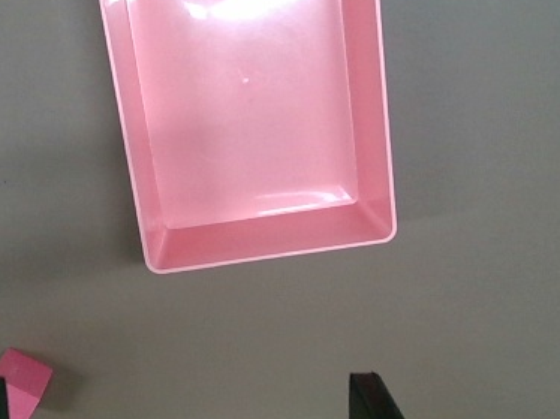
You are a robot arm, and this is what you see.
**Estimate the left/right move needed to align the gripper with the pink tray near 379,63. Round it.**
Maybe 16 cm right.

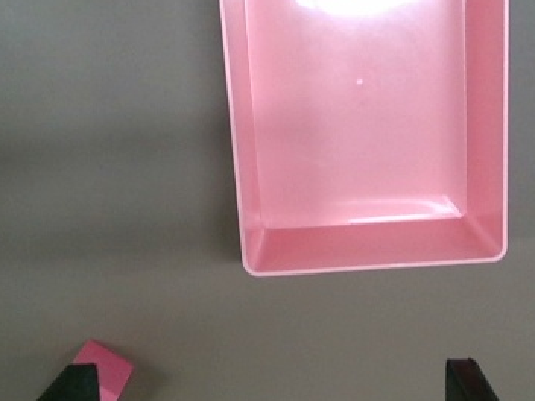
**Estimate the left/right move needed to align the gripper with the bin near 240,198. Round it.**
Maybe 5 cm left.

